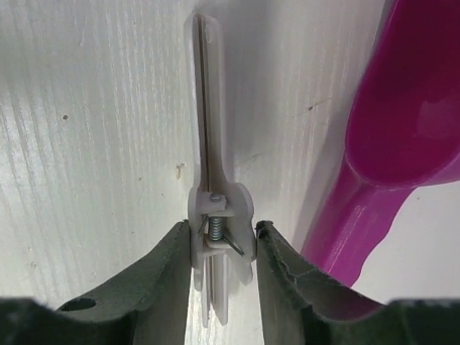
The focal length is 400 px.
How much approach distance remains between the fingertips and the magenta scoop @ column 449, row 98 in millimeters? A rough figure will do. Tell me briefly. Roughly 17 mm.
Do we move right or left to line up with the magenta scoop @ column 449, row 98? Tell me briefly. Right for the magenta scoop @ column 449, row 98.
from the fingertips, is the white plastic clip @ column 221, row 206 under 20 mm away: Yes
